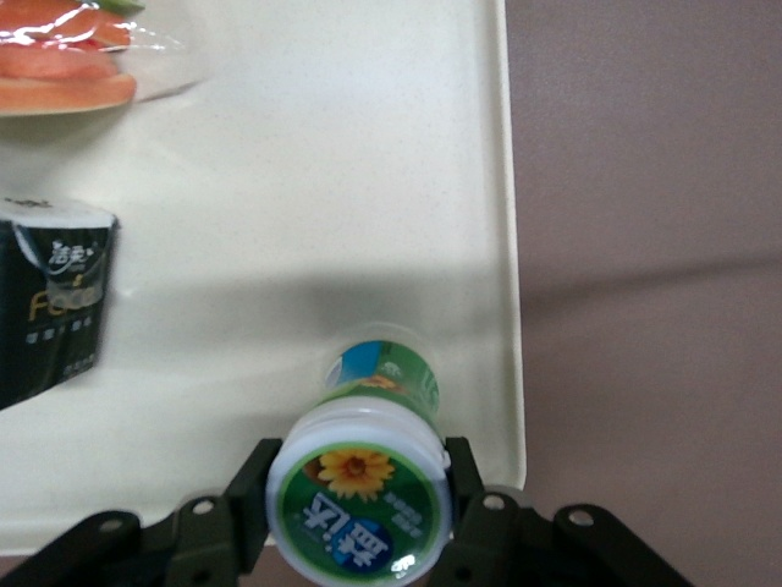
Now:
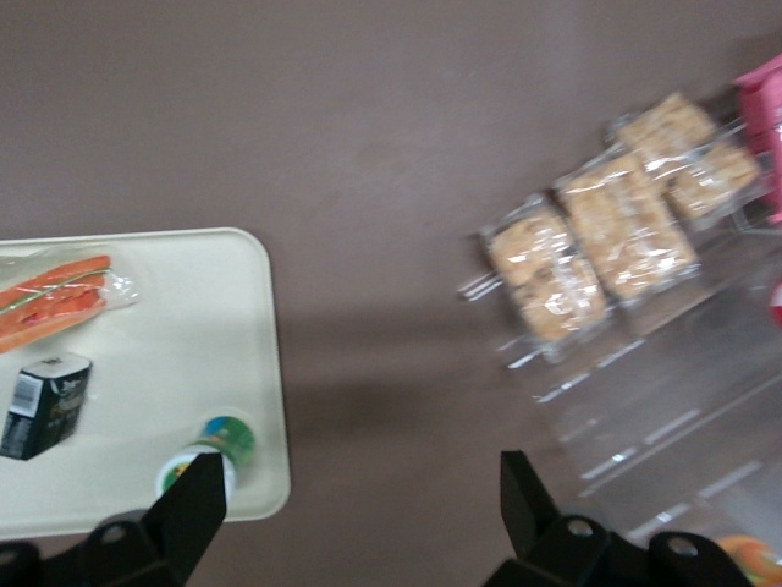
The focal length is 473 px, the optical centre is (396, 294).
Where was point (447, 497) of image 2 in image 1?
out of view
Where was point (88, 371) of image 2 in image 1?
[111, 235]
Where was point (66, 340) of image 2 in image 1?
[65, 175]
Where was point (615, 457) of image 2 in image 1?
out of view
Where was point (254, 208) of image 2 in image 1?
out of view
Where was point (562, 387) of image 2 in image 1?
out of view
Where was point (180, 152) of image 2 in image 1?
out of view
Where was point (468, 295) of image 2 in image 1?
out of view
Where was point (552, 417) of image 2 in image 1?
out of view
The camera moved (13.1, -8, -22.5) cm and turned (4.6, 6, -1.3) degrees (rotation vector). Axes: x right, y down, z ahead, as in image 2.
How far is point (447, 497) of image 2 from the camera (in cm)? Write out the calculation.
Same point in image 1: out of view, so can't triangulate
Depth ≈ 44.8 cm
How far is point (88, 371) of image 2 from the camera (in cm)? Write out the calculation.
Same point in image 1: (111, 235)
Lens distortion: small
With the camera's turn undone = (111, 235) rotated by (-4.6, -6, 1.3) degrees = (42, 263)
Disparity in y = 263 − 371 = -108 px
Pixels from centre = 263 − 294 = -31 px
Depth = (focal length × move down − pixels from centre × move ahead) ÷ disparity = (473 × (-8) − (-31) × (-22.5)) ÷ (-108) = (-3784 − 697.5) ÷ (-108) = -4481.5 ÷ (-108) = 41.5 cm
